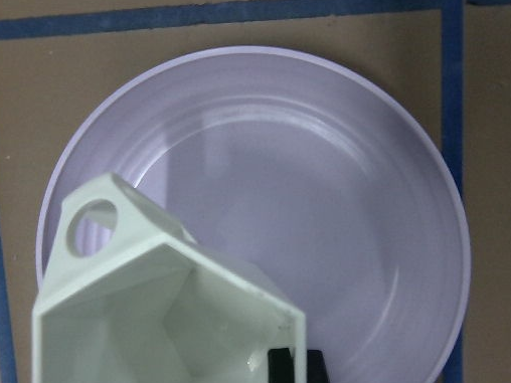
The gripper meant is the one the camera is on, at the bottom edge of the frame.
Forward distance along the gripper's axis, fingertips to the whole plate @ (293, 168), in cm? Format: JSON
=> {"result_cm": 7}
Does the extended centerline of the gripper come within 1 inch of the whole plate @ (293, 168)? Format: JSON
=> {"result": false}
